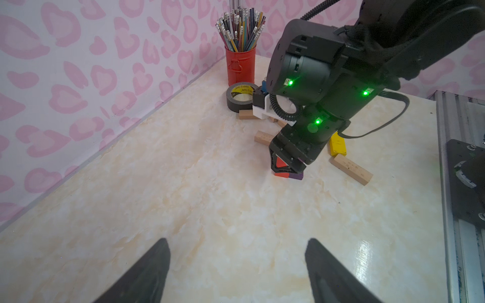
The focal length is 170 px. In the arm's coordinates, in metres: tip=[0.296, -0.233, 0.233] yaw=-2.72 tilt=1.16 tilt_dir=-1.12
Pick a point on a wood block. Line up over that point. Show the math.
Wood block: at (346, 165)
Spot straight below the gripper: (245, 281)
Offset right in the picture: about 0.225 m
Offset up in the picture: about 0.189 m
Picture right, in the arm's axes = (cos(yaw), sin(yaw)) = (cos(-2.72), sin(-2.72)) = (-0.912, -0.409)
Picture up, in the arm's axes = (-sin(yaw), cos(yaw)) = (0.409, -0.912)
Move = offset right * picture right + offset up * picture up = 0.225 * (-0.912, -0.409) + 0.189 * (0.409, -0.912) = (-0.128, -0.264) m
Target = tip + move = (0.296, -0.233) + (-0.128, -0.264) = (0.168, -0.497) m
Length of the move = sqrt((-0.128)^2 + (-0.264)^2) = 0.293 m
Already lined up (within 0.02 m)? 0.293 >= 0.02, so no
